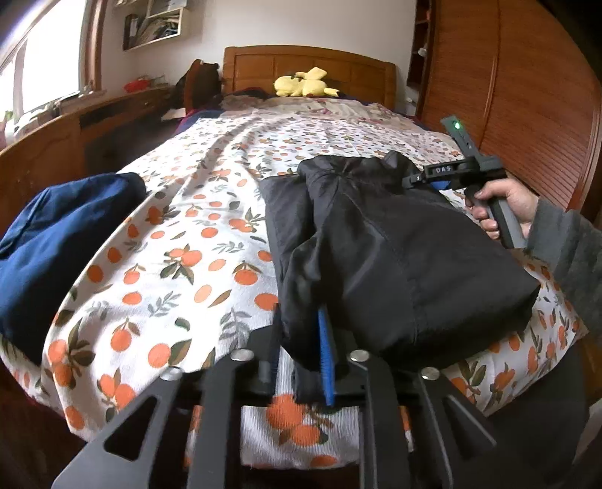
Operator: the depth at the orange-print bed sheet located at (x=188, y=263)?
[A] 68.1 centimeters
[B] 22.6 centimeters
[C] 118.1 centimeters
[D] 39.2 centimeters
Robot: [B] 22.6 centimeters
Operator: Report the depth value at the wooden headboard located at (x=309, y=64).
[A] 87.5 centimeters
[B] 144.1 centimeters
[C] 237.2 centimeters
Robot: [B] 144.1 centimeters
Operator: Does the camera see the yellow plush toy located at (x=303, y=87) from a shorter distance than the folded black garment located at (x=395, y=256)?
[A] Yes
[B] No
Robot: [B] No
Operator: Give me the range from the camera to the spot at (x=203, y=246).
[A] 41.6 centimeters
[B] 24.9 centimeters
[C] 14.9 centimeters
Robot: [B] 24.9 centimeters
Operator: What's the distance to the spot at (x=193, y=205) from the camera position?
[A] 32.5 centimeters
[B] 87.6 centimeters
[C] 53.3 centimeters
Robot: [A] 32.5 centimeters
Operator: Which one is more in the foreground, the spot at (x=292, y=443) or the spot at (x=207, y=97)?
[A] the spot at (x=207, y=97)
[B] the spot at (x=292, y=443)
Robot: [B] the spot at (x=292, y=443)
